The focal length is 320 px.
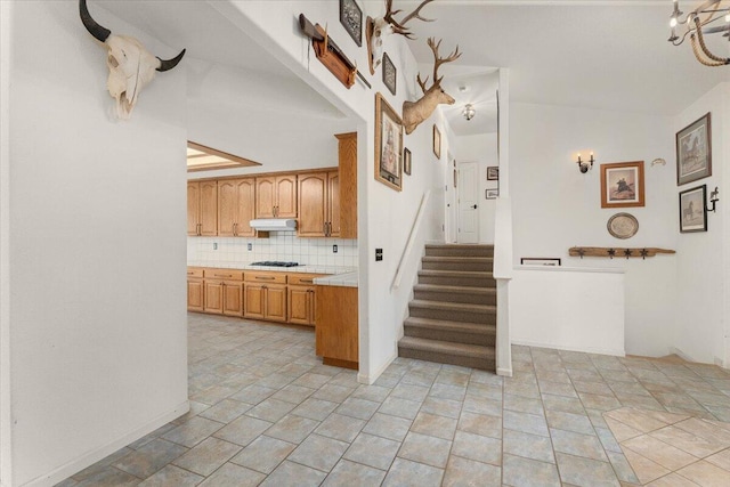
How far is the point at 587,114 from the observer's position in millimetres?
4781

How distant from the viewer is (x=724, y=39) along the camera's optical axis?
9.27 feet

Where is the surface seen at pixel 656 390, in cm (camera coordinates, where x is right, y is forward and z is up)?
(250, 276, -126)

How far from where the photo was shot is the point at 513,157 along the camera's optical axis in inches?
201

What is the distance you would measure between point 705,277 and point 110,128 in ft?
18.9

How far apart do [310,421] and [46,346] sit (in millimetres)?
1540

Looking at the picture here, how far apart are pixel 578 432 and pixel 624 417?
19.3 inches

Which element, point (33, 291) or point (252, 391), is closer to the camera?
point (33, 291)

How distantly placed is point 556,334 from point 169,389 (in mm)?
4024

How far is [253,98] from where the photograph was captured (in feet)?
9.07

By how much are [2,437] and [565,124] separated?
6.36 m

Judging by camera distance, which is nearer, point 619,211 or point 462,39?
point 462,39

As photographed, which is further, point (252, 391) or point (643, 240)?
point (643, 240)

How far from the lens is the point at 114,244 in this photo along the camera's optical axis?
1861mm

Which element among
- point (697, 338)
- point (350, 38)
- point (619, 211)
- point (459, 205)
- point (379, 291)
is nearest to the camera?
point (350, 38)

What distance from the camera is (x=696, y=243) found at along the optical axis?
3891 mm

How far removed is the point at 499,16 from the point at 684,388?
3.71 metres

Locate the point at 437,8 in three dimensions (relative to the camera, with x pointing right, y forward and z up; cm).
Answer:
(68, 304, 221)

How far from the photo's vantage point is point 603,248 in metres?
4.68

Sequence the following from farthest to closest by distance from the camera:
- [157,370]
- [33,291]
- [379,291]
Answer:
[379,291] > [157,370] > [33,291]

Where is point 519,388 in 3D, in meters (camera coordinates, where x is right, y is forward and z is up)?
(1.34, 2.79, -1.25)

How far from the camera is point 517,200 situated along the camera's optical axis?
5.10m

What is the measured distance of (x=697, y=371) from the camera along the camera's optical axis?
126 inches
